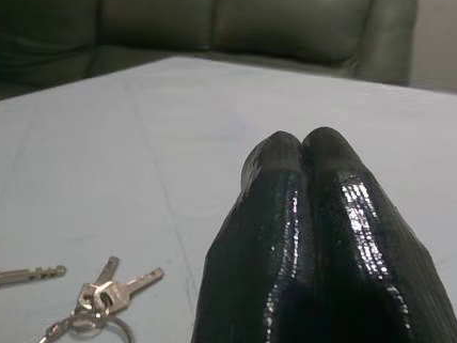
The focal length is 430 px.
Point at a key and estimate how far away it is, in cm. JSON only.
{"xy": [111, 295], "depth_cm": 21.1}
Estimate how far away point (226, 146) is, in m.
0.41
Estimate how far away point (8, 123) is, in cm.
42.2
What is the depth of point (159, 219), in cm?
28.2
